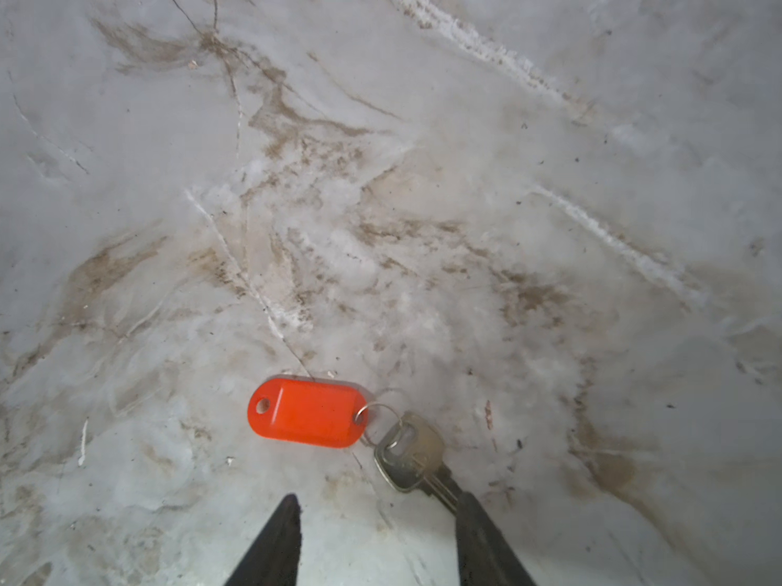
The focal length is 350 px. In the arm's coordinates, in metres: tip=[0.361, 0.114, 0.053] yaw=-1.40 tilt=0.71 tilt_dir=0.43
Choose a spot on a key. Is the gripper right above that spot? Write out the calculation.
Key: pixel (411, 446)
Spot straight below the gripper: (396, 479)
Gap right in the picture ≈ 0.006 m
Gap up in the picture ≈ 0.011 m
Picture right, in the arm's axes = (cos(yaw), sin(yaw)) = (cos(-1.40), sin(-1.40)) = (0.170, -0.985)
Picture up, in the arm's axes = (-sin(yaw), cos(yaw)) = (0.985, 0.170)
Move = gap right · picture right + gap up · picture up = 0.006 · (0.170, -0.985) + 0.011 · (0.985, 0.170) = (0.012, -0.004) m
New position = tip + move = (0.361, 0.114) + (0.012, -0.004) = (0.373, 0.110) m
Length of the move = √(0.012² + (-0.004)²) = 0.013 m
Lined up (within 0.02 m)? 0.013 < 0.02, so yes
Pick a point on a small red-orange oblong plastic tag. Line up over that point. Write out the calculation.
Small red-orange oblong plastic tag: pixel (300, 411)
Spot straight below the gripper: (396, 479)
Gap right in the picture ≈ -0.037 m
Gap up in the picture ≈ 0.024 m
Picture right, in the arm's axes = (cos(yaw), sin(yaw)) = (cos(-1.40), sin(-1.40)) = (0.170, -0.985)
Picture up, in the arm's axes = (-sin(yaw), cos(yaw)) = (0.985, 0.170)
Move = gap right · picture right + gap up · picture up = -0.037 · (0.170, -0.985) + 0.024 · (0.985, 0.170) = (0.017, 0.041) m
New position = tip + move = (0.361, 0.114) + (0.017, 0.041) = (0.378, 0.155) m
Length of the move = √(0.017² + 0.041²) = 0.044 m
Lined up before moving (within 0.02 m)? 0.044 ≥ 0.02, so no
